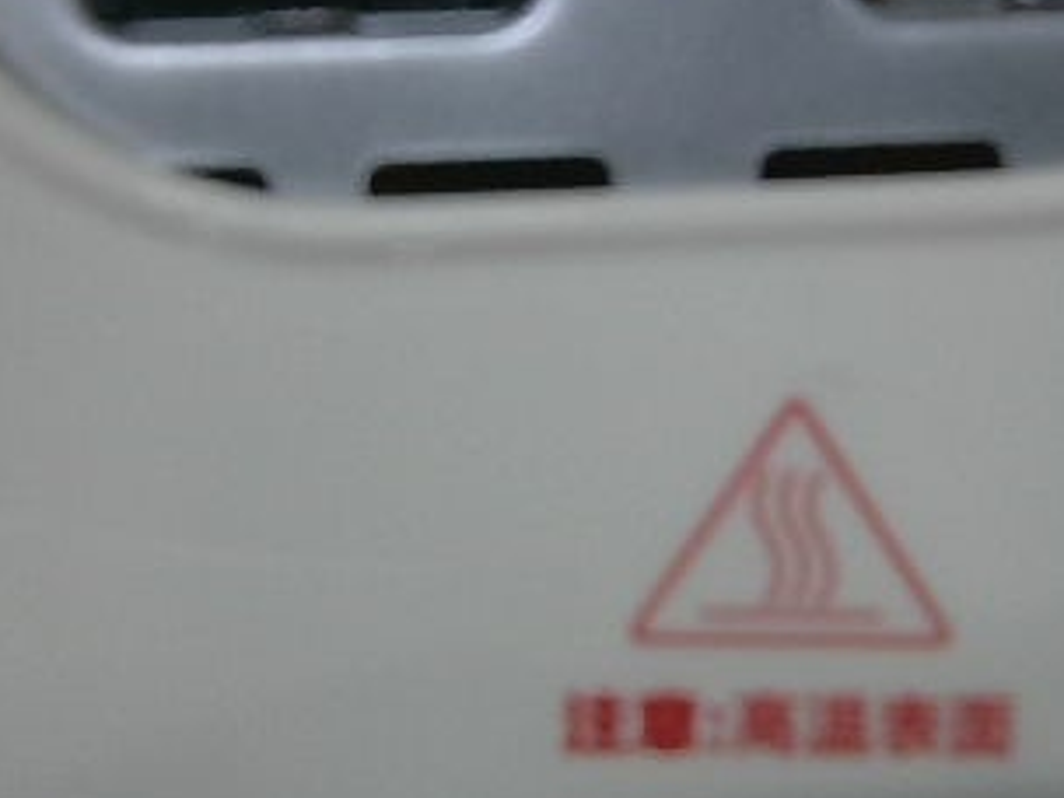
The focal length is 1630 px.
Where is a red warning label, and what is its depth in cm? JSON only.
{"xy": [796, 565], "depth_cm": 9.0}
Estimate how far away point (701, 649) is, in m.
0.090
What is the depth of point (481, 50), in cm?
8.8
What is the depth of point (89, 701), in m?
0.092
